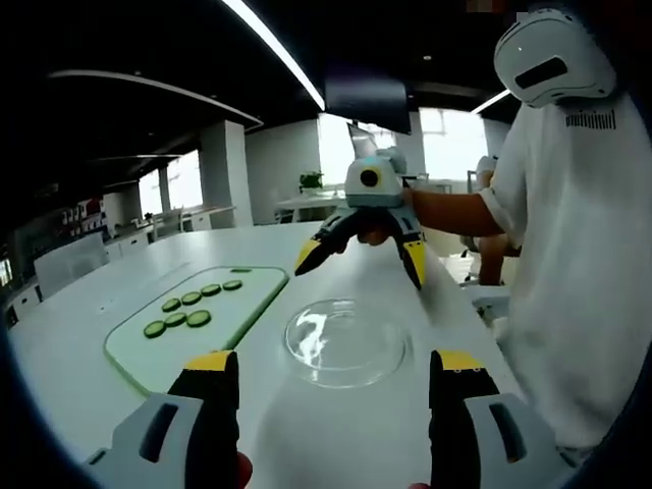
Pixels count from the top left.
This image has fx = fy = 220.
Can you tell how far the point at (282, 378) is from the camera?
143 millimeters.
So how far away from us is the petri dish at (343, 341) in this picture?
183 millimeters.
What's the depth of the point at (205, 369) in this frame?
71 millimeters.
Find the depth of the white table at (306, 428).
99 millimeters.
does the camera sit more than 5000 millimeters from the point at (184, 230)
Reply YES or NO.
NO.
Could you figure out which of the point at (439, 262) and the point at (401, 124) is farther away?
The point at (401, 124).
